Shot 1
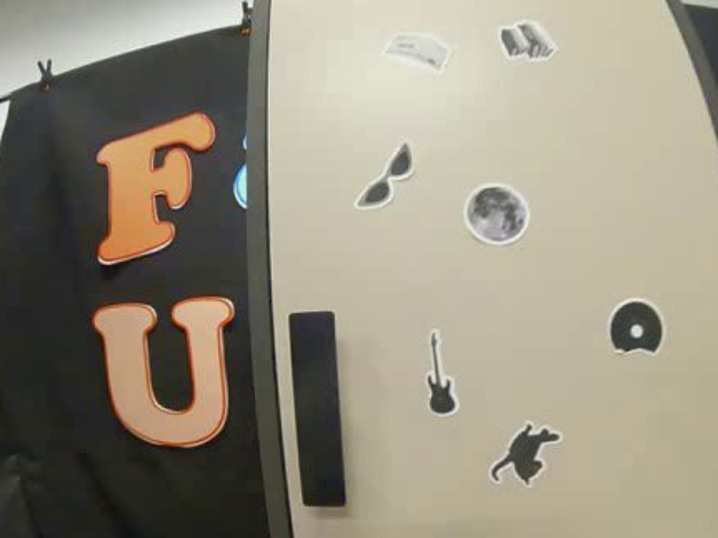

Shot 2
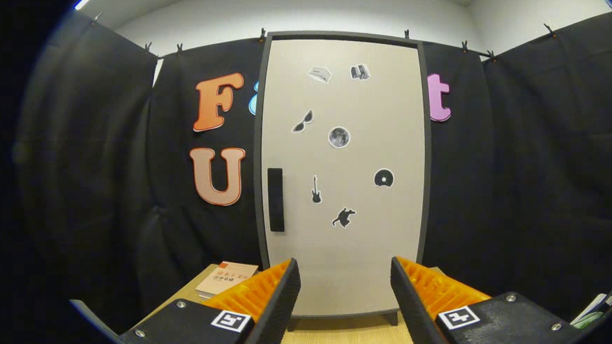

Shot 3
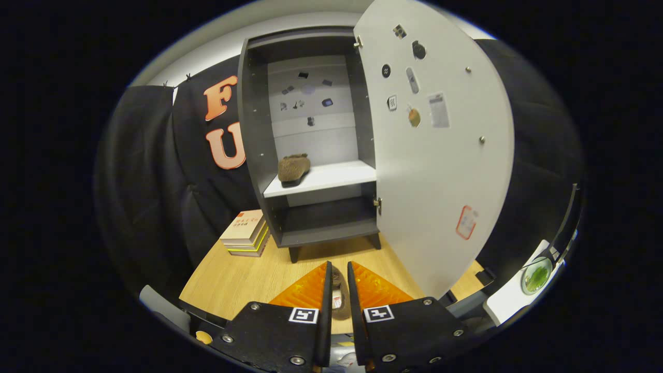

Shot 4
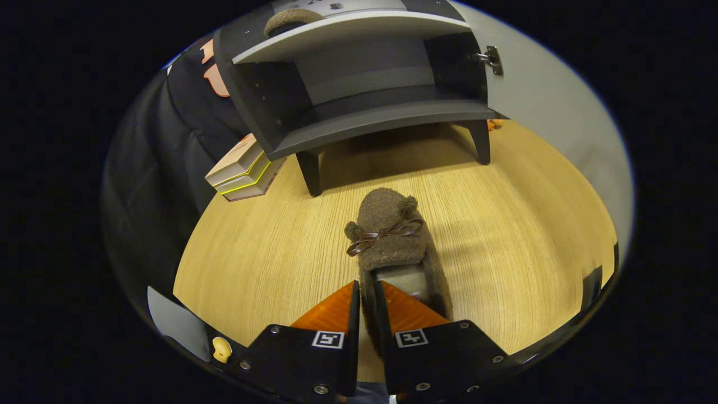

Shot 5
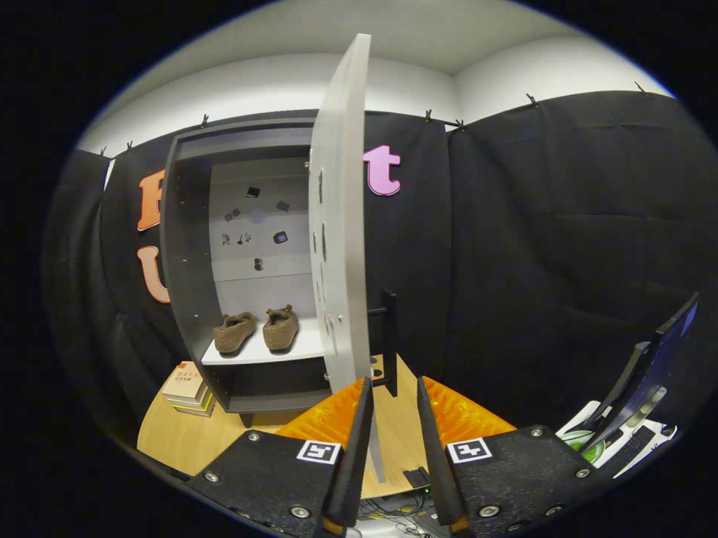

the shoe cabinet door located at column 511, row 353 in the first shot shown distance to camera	34 centimetres.
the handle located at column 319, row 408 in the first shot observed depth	34 centimetres.
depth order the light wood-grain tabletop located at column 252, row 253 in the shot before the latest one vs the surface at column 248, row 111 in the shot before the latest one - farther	The light wood-grain tabletop located at column 252, row 253 in the shot before the latest one.
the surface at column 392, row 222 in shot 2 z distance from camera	39 centimetres.
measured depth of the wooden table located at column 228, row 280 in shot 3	44 centimetres.
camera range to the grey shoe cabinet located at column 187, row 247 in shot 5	51 centimetres.
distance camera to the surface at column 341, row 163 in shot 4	35 centimetres.
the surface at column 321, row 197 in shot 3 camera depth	73 centimetres.
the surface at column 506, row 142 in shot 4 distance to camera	28 centimetres.
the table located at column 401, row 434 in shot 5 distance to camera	52 centimetres.
